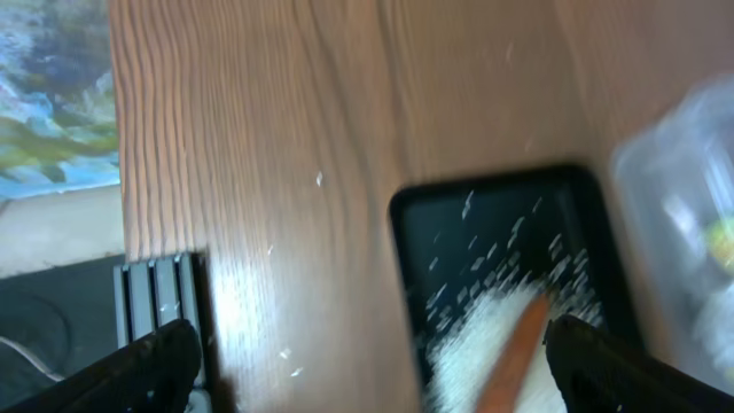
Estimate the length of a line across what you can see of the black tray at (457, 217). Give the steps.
True size ≈ 18.1 cm
Edges: (404, 288), (616, 252)
Apparent size = √((616 - 404)² + (288 - 252)²) = 215 px
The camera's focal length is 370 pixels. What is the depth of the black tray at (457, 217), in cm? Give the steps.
Depth = focal length · true size / apparent size = 370 · 18.1 / 215 = 31.1 cm
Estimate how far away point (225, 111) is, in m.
0.34
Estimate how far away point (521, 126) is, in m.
0.36
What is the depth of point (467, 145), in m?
0.35
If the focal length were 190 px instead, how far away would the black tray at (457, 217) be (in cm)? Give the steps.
Depth = focal length · true size / apparent size = 190 · 18.1 / 215 = 16.0 cm
